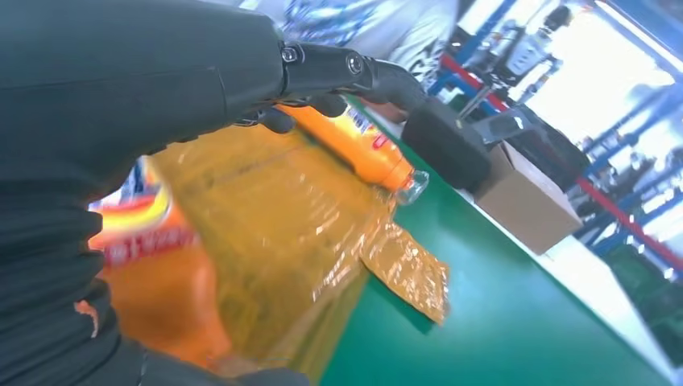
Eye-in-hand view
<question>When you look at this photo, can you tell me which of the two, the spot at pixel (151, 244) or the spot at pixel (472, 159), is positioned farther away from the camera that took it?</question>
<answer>spot at pixel (472, 159)</answer>
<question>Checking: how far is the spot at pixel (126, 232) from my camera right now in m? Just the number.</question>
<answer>0.184</answer>
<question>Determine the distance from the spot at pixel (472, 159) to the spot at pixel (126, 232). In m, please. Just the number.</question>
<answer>0.747</answer>
